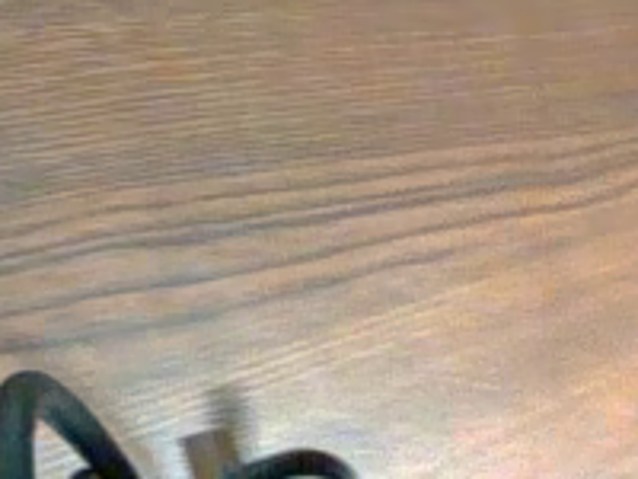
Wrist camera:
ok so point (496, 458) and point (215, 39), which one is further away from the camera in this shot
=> Point (496, 458)
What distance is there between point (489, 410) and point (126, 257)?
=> 16.4 centimetres
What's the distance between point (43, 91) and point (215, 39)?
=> 6.6 centimetres
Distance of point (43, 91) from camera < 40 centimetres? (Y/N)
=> Y
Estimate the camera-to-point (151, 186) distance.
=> 28.1 centimetres
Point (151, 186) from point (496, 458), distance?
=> 16.9 centimetres
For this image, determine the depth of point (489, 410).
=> 38.2 centimetres
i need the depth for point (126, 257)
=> 27.1 centimetres
